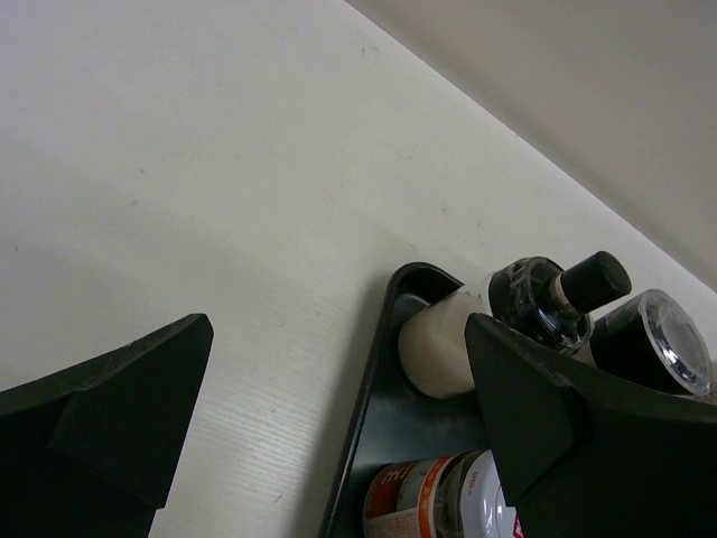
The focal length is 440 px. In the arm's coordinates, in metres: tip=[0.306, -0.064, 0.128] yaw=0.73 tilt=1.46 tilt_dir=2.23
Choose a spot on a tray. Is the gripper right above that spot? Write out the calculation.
Tray: at (399, 425)
Spot straight below the gripper: (227, 404)
Gap right in the picture ≈ 0.113 m
Gap up in the picture ≈ 0.001 m
Picture right, in the arm's axes = (cos(yaw), sin(yaw)) = (cos(0.73), sin(0.73)) = (0.745, 0.667)
Picture up, in the arm's axes = (-sin(yaw), cos(yaw)) = (-0.667, 0.745)
Move = gap right × picture right + gap up × picture up = 0.113 × (0.745, 0.667) + 0.001 × (-0.667, 0.745) = (0.084, 0.076) m
Goal = tip + move = (0.306, -0.064) + (0.084, 0.076) = (0.390, 0.012) m
Distance to move = √(0.084² + 0.076²) = 0.113 m
Lined up (within 0.02 m)? 0.113 ≥ 0.02, so no
